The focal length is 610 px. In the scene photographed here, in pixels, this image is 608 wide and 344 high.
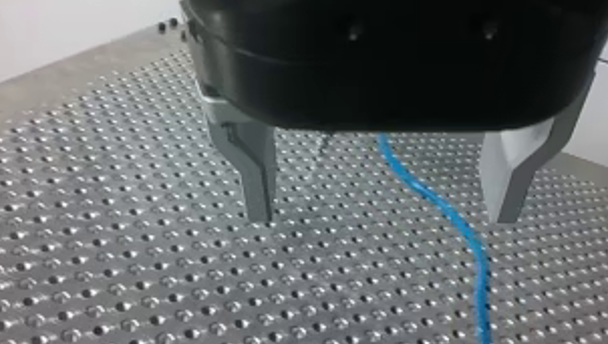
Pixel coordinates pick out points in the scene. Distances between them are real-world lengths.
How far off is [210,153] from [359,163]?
13.5 centimetres

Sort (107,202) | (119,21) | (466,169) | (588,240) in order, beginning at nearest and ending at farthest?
(107,202)
(588,240)
(466,169)
(119,21)

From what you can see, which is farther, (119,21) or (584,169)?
(119,21)

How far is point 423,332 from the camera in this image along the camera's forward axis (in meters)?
0.370

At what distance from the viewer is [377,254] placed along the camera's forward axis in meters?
0.429

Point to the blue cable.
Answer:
(482, 266)

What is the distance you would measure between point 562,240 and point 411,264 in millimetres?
166

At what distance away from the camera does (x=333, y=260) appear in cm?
41.8

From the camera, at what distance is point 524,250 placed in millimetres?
483

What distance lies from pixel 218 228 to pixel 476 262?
0.191 metres

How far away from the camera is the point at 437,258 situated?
1.458 feet

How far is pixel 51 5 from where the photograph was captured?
4.441ft

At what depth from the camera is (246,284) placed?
373 millimetres

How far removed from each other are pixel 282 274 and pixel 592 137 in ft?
3.014

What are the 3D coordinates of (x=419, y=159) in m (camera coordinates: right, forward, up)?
(0.112, 0.587, 0.012)

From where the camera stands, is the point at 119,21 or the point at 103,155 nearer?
the point at 103,155

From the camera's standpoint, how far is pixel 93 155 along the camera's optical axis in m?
0.459

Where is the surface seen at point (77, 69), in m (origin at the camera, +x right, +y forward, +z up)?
(-0.211, 0.585, 0.096)
